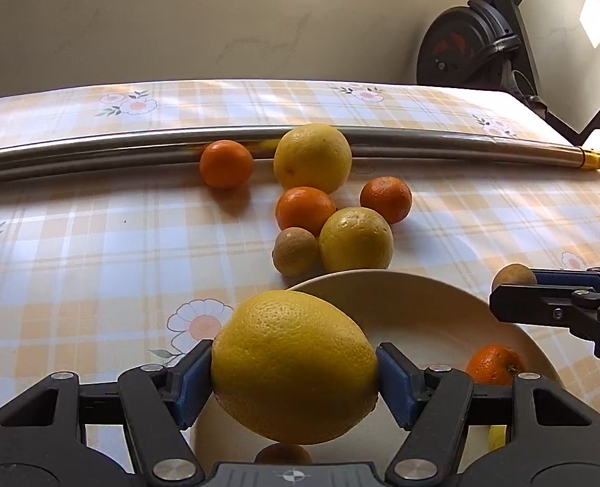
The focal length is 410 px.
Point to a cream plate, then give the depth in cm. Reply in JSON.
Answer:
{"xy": [411, 303], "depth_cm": 23.1}

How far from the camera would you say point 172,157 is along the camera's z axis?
30.5cm

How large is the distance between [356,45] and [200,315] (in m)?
1.481

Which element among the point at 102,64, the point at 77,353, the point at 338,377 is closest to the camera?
the point at 338,377

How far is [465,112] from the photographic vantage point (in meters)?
0.502

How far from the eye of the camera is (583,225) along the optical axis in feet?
1.180

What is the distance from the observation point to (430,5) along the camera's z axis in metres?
1.365

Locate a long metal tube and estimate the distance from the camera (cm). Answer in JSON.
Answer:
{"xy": [82, 151], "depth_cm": 28.1}

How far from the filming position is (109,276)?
231 mm

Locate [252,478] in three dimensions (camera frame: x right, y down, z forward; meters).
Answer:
(-0.007, 0.037, 0.056)

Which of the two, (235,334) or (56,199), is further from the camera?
(56,199)

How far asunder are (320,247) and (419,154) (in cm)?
18.2

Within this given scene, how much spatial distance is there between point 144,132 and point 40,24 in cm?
124.1

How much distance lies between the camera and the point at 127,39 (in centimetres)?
118.8

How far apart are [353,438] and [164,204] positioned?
0.202m

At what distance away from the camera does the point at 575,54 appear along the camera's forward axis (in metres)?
1.029

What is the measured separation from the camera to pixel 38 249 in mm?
234

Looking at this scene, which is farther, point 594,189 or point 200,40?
point 200,40

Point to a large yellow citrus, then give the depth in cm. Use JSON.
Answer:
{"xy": [294, 366], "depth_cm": 11.8}

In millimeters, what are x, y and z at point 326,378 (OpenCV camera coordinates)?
(8, 41, 119)

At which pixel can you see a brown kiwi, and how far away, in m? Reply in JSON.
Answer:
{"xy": [295, 253], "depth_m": 0.241}

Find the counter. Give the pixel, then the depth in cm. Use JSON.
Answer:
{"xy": [27, 232], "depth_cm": 24.2}
